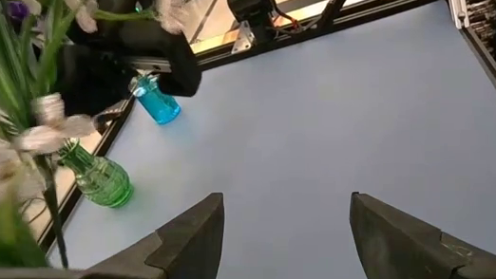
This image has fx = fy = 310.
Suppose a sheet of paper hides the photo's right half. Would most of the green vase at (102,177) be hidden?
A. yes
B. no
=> B. no
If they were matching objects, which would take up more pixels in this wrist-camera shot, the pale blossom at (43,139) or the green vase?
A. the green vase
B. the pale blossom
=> B. the pale blossom
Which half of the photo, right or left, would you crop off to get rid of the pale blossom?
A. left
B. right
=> A. left
